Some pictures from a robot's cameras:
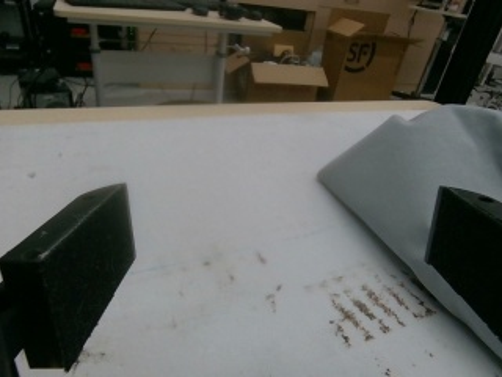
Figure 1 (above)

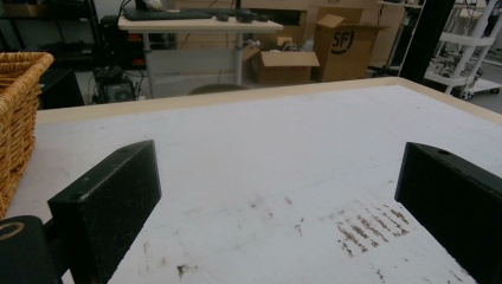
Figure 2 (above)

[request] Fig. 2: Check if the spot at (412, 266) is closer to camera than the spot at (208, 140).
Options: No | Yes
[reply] Yes
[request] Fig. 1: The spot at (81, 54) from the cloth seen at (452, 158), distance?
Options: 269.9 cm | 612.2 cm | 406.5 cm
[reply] 269.9 cm
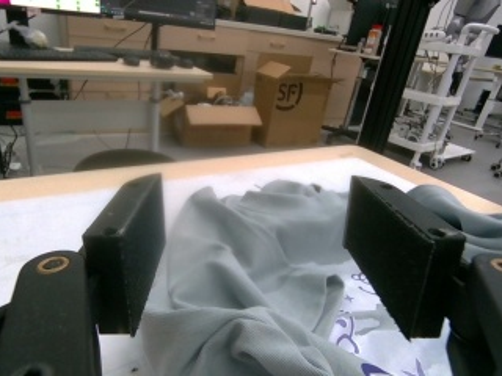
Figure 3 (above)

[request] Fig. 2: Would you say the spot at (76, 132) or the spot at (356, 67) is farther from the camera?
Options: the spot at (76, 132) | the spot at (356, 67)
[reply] the spot at (356, 67)
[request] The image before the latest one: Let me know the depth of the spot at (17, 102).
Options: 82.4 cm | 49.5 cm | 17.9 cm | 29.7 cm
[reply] 17.9 cm
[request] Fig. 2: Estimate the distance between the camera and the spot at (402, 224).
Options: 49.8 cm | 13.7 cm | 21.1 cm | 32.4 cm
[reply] 21.1 cm
